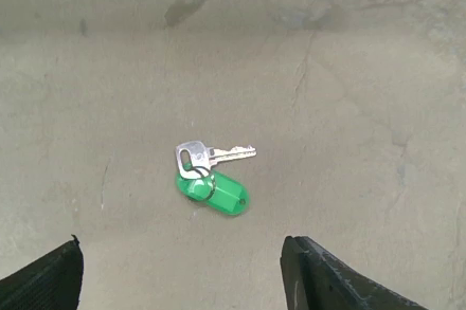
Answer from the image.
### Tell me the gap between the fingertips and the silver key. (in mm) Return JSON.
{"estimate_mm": 153}

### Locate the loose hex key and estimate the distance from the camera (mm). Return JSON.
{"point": null, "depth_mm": null}

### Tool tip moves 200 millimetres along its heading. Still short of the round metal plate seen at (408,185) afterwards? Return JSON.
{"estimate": null}

